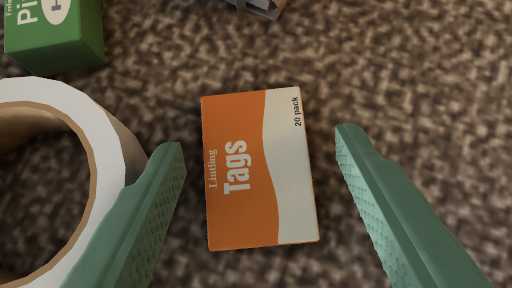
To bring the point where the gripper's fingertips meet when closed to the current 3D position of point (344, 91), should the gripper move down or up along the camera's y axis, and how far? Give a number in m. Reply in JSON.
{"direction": "up", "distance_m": 0.031}

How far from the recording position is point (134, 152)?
0.573ft

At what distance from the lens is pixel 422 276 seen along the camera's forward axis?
8.1 centimetres

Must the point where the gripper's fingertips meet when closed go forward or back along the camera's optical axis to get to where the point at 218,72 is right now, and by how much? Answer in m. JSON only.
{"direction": "forward", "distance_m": 0.037}

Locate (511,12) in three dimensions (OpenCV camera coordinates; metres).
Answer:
(0.141, -0.073, 0.204)

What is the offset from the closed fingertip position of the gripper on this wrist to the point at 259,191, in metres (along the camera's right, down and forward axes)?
(0.000, 0.019, 0.001)

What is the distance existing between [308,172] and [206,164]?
4.8 centimetres

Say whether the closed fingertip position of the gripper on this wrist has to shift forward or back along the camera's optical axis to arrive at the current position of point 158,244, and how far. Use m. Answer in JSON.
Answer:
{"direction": "back", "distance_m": 0.045}

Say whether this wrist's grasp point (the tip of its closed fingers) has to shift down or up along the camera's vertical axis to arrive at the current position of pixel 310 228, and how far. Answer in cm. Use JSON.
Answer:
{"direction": "down", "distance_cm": 3.5}

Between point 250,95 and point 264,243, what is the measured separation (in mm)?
71

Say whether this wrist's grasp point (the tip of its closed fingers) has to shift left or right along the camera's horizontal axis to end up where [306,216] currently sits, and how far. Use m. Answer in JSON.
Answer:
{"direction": "right", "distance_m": 0.021}

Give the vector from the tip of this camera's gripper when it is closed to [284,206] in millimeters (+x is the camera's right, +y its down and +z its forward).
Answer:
(12, 26, -1)

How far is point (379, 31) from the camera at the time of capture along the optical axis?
206 millimetres

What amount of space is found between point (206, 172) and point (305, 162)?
47 millimetres

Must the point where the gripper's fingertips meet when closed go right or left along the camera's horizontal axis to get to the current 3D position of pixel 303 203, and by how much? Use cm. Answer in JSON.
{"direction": "right", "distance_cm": 2.0}

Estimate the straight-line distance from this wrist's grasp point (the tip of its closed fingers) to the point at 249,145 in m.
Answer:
0.009

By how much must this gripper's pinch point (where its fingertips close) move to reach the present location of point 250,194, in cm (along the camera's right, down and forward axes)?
(-0.4, 2.0, 0.1)

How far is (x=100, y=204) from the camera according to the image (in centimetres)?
15.2

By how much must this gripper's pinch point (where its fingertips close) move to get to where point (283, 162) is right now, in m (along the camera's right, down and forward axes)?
(0.011, 0.006, 0.004)

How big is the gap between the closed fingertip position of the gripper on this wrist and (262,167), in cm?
0.9
